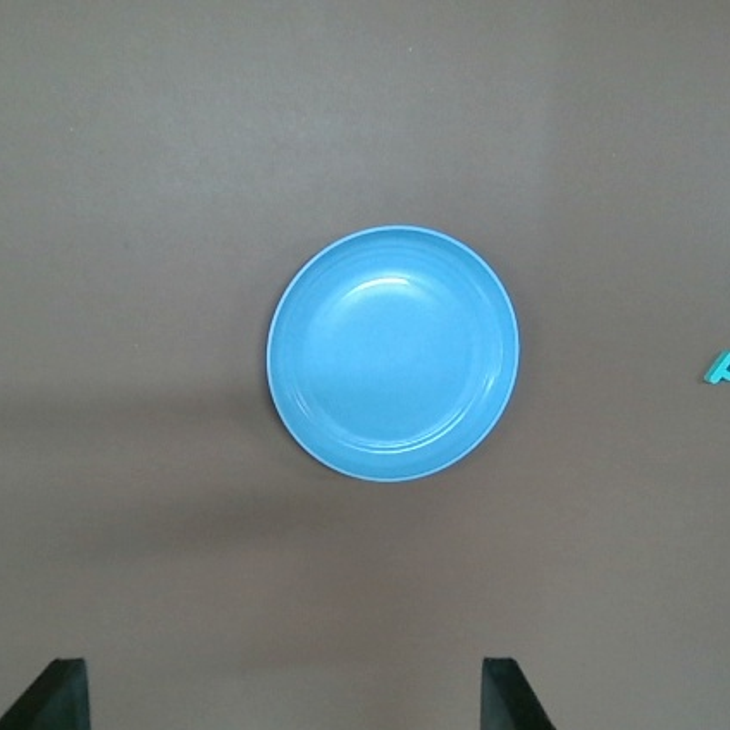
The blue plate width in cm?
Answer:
19.8
